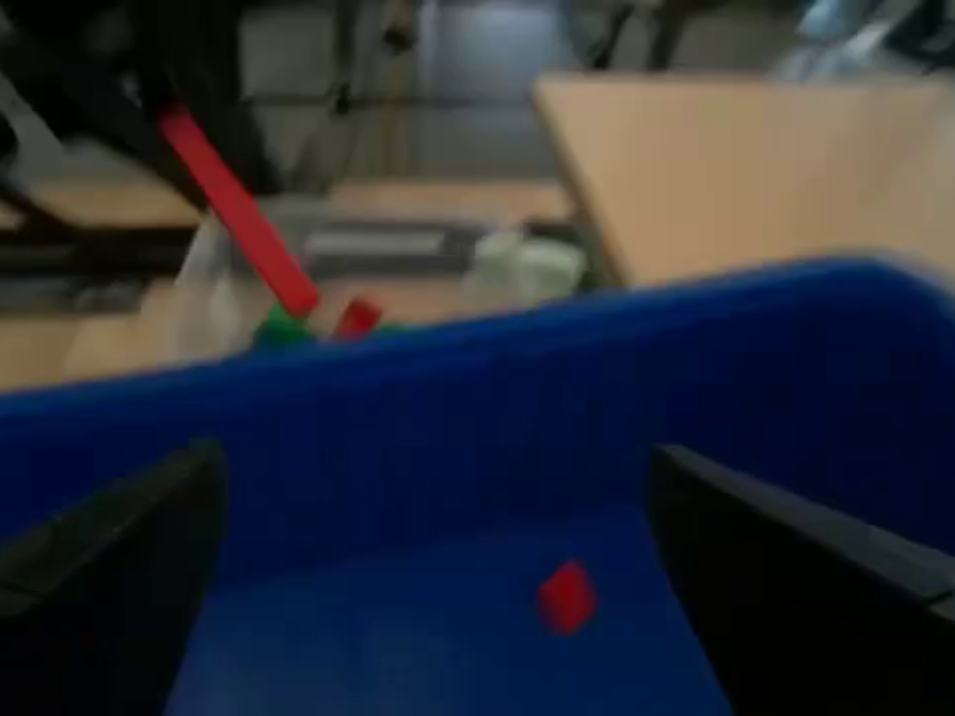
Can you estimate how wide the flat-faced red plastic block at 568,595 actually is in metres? 0.042 m
